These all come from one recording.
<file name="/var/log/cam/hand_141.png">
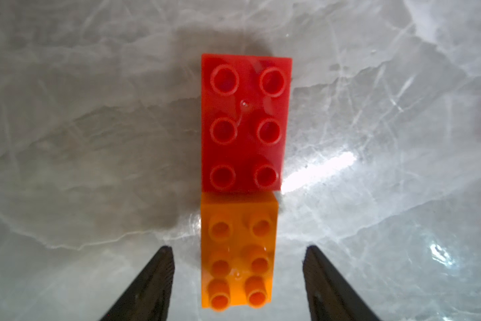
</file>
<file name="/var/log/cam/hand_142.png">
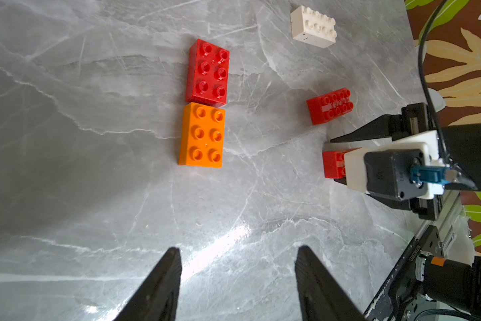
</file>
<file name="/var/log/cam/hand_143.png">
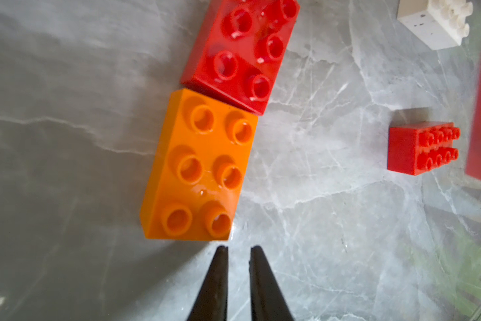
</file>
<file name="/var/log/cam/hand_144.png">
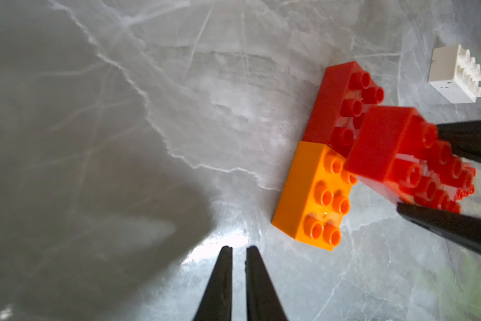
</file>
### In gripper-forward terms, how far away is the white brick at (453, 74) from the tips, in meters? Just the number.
0.139

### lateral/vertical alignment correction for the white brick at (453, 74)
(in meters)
right: 0.192 and up: 0.042

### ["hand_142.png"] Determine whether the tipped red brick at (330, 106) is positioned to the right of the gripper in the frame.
yes

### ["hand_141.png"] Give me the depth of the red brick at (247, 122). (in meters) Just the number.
0.081

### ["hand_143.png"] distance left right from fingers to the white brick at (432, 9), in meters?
right: 0.134

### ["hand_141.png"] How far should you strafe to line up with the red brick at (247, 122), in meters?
right: 0.003

